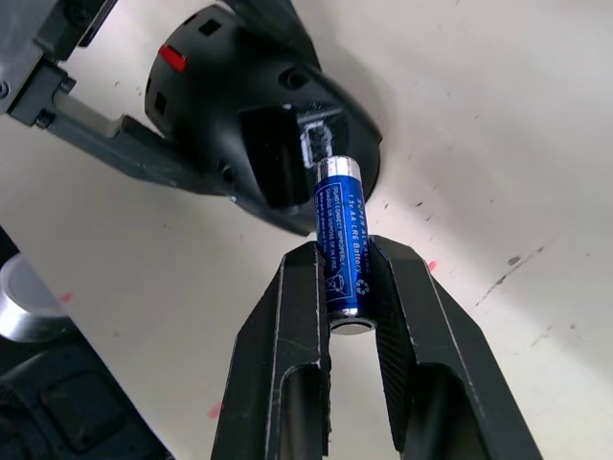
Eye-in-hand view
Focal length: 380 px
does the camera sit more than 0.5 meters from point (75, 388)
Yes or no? no
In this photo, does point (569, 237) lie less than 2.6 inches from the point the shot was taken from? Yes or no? no
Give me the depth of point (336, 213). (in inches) About 3.7 inches from the camera.
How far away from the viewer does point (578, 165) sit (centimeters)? Depth: 13.0 centimeters.
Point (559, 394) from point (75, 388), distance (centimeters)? That's roughly 32.4 centimeters.
